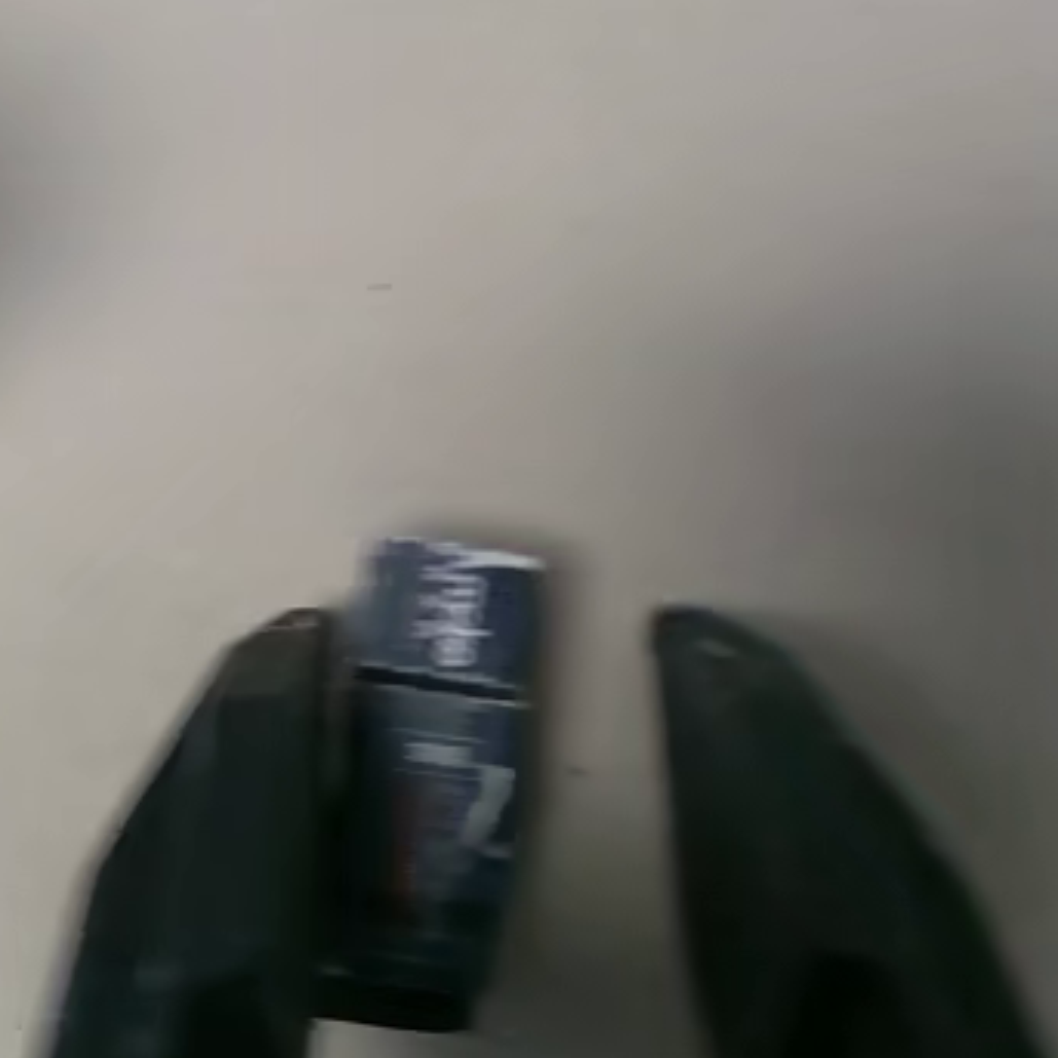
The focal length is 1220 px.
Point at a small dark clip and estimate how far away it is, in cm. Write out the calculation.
Location: (442, 775)
Opposite edges: (413, 1027), (453, 541)
Size in pixels = √((453 - 413)² + (1027 - 541)²) = 488 px
True size ≈ 4.5 cm
Distance from the camera = focal length · true size / size in pixels = 1220 · 4.5 / 488 = 11.2 cm
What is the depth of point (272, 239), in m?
0.132
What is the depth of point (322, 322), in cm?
13.0
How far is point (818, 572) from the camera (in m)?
0.121
